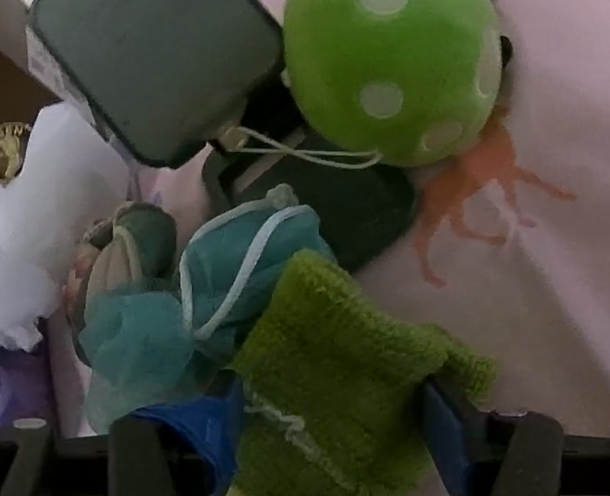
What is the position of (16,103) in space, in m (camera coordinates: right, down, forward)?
(-0.167, -0.082, 0.312)

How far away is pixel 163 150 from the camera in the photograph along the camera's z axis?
0.688ft

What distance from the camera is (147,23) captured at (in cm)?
19.8

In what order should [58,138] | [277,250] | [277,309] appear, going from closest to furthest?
[277,309] → [277,250] → [58,138]

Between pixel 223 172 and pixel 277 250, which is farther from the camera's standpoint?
pixel 223 172

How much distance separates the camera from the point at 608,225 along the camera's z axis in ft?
0.56

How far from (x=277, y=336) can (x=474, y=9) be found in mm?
114

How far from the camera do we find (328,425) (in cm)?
14.4

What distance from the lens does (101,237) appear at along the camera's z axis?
0.24 metres

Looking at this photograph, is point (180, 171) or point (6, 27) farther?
point (6, 27)

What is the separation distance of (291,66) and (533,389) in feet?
0.41

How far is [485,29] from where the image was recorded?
0.562 feet

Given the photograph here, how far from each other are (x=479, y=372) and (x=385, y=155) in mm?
75

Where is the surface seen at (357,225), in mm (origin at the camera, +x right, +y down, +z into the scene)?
(19, -8, 216)

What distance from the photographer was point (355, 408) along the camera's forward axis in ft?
0.47

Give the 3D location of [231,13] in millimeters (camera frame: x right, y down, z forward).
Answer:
(-26, -81, 197)

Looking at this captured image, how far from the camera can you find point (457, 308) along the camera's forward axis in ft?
0.61

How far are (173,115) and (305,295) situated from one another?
4.10 inches

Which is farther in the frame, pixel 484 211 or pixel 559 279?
pixel 484 211

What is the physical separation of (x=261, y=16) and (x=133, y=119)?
5.8 centimetres

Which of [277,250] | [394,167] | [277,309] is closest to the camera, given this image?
[277,309]

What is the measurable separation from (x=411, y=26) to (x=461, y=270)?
3.12 inches

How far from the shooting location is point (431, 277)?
0.20 metres
